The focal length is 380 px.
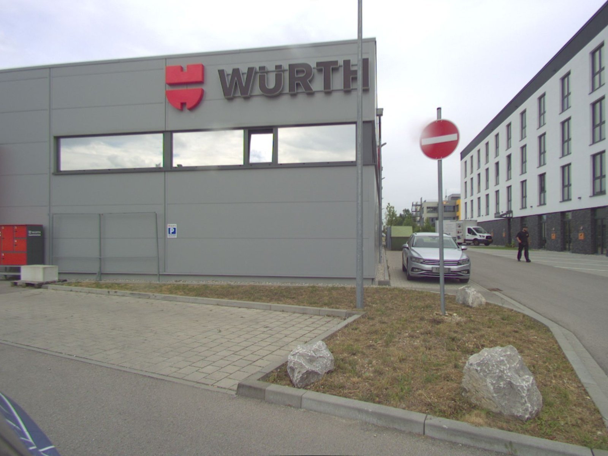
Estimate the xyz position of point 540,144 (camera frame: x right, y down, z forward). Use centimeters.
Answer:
(1998, -685, 3125)

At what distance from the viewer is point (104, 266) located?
11878 millimetres

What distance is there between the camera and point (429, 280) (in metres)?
11.4

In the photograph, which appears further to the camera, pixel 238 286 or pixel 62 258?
pixel 62 258

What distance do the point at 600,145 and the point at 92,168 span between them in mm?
26450

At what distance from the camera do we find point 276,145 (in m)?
11.0

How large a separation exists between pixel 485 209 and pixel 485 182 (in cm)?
338

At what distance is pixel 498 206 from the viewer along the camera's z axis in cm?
4224

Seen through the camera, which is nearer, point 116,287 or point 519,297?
point 519,297

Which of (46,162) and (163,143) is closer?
(163,143)

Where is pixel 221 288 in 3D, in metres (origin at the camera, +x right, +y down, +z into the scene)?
(-2.06, 1.48, 9.63)

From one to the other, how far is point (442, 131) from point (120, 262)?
10095 mm

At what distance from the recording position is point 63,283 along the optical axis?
427 inches

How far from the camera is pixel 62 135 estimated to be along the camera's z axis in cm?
1222

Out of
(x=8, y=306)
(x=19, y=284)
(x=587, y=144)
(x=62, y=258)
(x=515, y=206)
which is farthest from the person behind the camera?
(x=515, y=206)

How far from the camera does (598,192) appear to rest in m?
23.0

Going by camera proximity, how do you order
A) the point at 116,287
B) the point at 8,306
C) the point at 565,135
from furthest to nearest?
the point at 565,135
the point at 116,287
the point at 8,306

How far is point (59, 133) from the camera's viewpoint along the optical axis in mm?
12199

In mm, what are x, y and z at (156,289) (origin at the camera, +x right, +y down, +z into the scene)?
(-3549, 1451, 9274)

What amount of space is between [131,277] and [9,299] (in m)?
3.30

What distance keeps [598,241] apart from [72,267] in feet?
91.4

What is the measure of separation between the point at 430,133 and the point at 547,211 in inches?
1161

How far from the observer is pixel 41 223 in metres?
12.4
